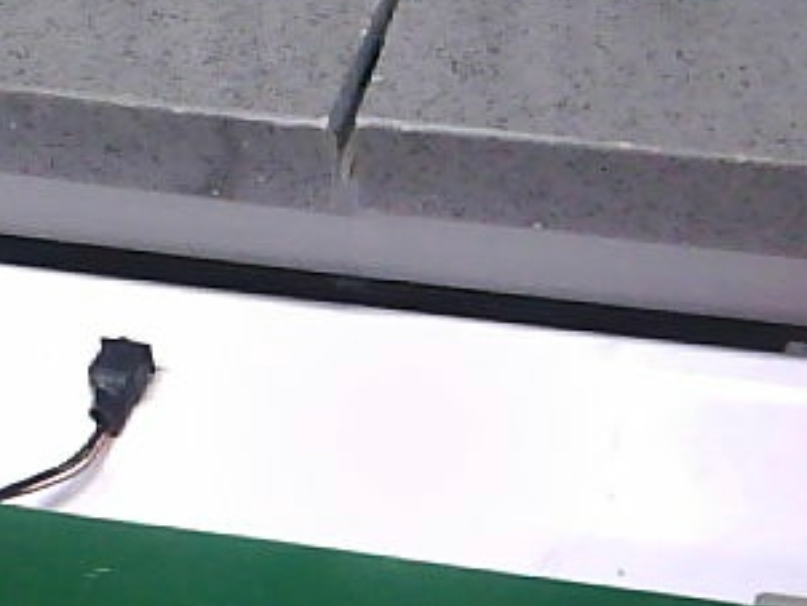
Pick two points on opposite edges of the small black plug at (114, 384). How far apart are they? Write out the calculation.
Actual size ≈ 3.6 cm
Endpoints: (96, 420), (136, 341)
Apparent size = sqrt((136 - 96)^2 + (420 - 341)^2) = 89 px
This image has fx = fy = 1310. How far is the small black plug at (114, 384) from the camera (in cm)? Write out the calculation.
Depth = focal length * actual size / apparent size = 1310 * 3.6 / 89 = 53.0 cm
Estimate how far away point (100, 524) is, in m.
0.379
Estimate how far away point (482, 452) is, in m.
0.488
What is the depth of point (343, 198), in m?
0.494
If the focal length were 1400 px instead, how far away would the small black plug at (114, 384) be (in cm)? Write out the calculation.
Depth = focal length * actual size / apparent size = 1400 * 3.6 / 89 = 56.6 cm
